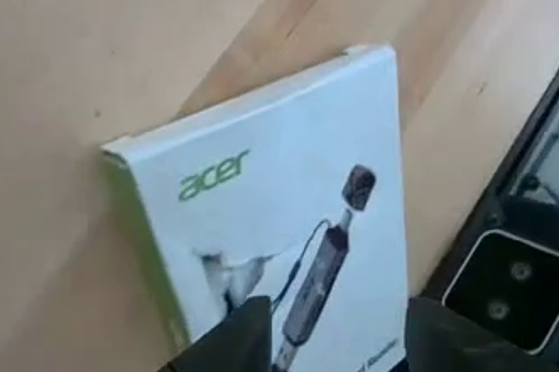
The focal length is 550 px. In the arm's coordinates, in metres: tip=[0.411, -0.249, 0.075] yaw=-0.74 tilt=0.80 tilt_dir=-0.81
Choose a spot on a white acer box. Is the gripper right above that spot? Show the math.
White acer box: at (259, 186)
Going straight down, the gripper lands at: (222, 261)
Error right in the picture ≈ 0.012 m
Error up in the picture ≈ 0.016 m
Picture right, in the arm's axes = (cos(yaw), sin(yaw)) = (cos(-0.74), sin(-0.74)) = (0.738, -0.674)
Picture up, in the arm's axes = (-sin(yaw), cos(yaw)) = (0.674, 0.738)
Move = error right × picture right + error up × picture up = 0.012 × (0.738, -0.674) + 0.016 × (0.674, 0.738) = (0.020, 0.004) m
New position = tip + move = (0.411, -0.249) + (0.020, 0.004) = (0.431, -0.245) m
Distance to move = √(0.020² + 0.004²) = 0.02040 m
Lined up (within 0.02 m)? 0.02040 ≥ 0.02, so no
